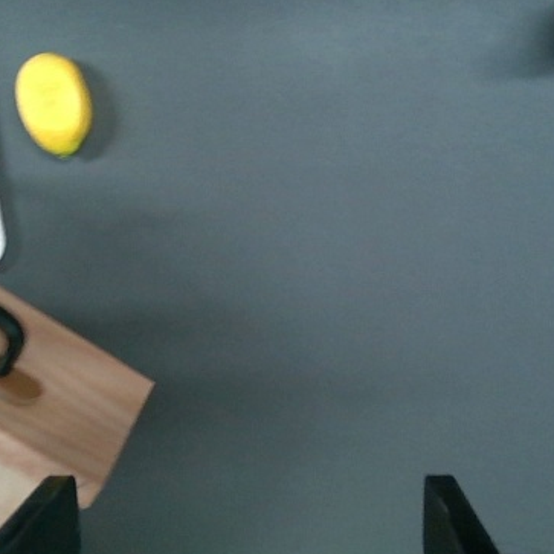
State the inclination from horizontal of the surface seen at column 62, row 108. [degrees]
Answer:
5°
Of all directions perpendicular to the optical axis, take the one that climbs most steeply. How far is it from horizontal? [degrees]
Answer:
13°
